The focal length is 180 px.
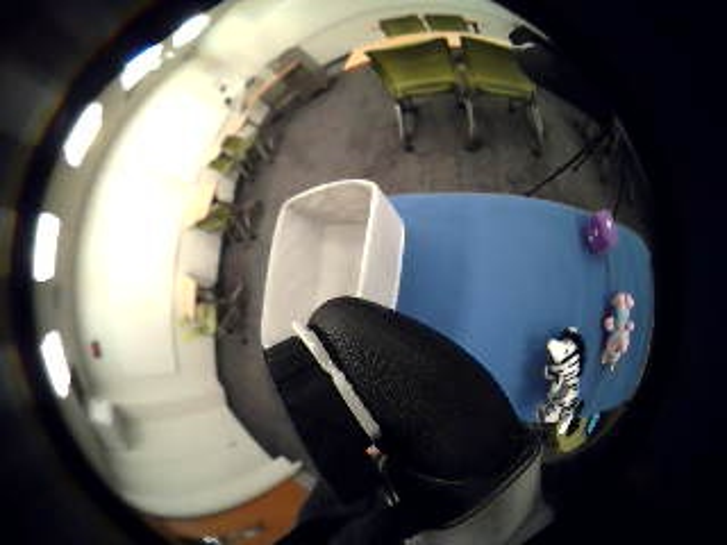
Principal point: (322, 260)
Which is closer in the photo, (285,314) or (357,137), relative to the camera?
(285,314)

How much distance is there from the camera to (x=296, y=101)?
246.6 cm

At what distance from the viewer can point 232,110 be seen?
248.8 cm

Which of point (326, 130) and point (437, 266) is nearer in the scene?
point (437, 266)

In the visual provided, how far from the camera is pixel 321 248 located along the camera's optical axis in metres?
0.469

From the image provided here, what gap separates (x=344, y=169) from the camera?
148.7cm

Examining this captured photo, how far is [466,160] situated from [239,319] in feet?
9.010

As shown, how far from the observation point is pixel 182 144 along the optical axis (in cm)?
197.6

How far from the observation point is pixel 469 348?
0.247 metres

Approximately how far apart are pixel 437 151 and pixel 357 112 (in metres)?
1.116

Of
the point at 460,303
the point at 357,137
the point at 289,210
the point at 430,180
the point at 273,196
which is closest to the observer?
the point at 460,303

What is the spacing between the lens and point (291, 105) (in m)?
2.549

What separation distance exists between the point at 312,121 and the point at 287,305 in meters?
2.584

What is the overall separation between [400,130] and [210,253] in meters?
2.832

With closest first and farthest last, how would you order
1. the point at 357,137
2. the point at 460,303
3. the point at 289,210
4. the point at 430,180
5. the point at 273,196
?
the point at 460,303 < the point at 289,210 < the point at 430,180 < the point at 357,137 < the point at 273,196

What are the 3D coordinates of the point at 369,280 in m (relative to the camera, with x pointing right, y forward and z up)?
(0.067, 0.250, -0.028)

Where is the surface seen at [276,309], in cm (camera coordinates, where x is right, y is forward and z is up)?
(-11.0, 39.6, -11.5)

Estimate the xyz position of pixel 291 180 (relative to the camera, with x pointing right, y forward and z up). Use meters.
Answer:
(-0.363, 1.922, 0.939)

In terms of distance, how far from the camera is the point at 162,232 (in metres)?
1.903

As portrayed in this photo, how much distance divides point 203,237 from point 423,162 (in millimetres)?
2871

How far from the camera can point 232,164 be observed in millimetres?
2448

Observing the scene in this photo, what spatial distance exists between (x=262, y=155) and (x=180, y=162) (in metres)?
1.336
